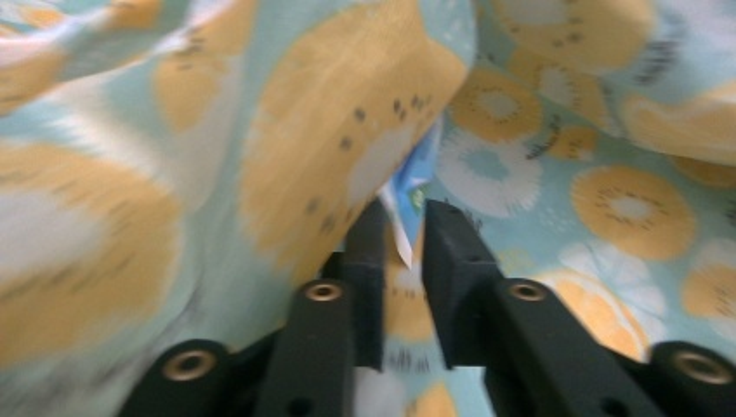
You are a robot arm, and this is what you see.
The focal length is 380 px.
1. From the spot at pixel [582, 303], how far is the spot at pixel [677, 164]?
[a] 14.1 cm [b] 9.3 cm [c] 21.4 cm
[b]
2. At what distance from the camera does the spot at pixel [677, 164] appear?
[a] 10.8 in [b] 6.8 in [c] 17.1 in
[b]
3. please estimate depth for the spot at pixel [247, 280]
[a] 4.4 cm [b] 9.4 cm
[b]
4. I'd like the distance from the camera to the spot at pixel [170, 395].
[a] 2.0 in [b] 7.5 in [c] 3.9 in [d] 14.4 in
[a]
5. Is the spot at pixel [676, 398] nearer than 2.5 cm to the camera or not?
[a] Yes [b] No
[b]
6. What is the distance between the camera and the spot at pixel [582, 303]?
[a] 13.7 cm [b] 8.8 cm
[a]
